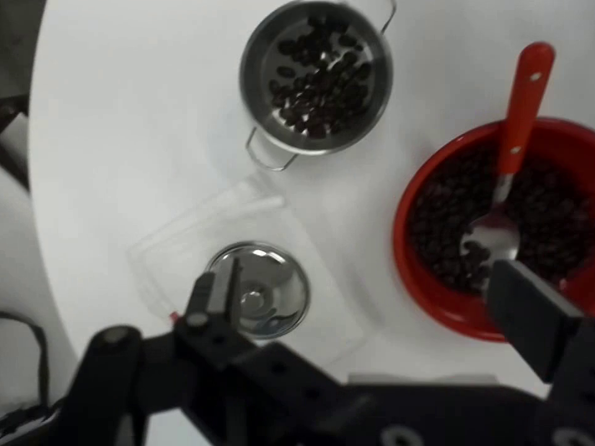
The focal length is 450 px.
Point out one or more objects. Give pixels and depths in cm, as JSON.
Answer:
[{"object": "red-handled spoon", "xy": [525, 111], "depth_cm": 27.2}]

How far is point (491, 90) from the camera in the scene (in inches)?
13.30

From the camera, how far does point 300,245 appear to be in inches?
14.62

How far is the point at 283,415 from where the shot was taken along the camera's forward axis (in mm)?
83

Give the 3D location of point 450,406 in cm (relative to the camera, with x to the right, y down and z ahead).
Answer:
(3.1, 3.7, 9.2)

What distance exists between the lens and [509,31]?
32.6 cm

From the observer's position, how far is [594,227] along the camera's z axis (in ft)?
1.10

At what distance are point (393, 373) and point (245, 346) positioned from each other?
34.4 centimetres

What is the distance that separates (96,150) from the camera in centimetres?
38.1

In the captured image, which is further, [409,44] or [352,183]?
[352,183]

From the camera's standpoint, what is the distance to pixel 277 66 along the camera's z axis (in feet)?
1.12

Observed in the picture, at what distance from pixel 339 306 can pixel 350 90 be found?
17.5 centimetres

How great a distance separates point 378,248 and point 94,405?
0.31 meters

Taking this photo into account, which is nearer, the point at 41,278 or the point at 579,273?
the point at 579,273

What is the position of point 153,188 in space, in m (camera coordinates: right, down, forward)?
(-0.124, -0.030, 0.385)

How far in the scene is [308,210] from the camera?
0.38m

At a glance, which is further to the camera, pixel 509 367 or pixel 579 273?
pixel 509 367

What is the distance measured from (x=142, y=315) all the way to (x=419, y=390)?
1.222 feet
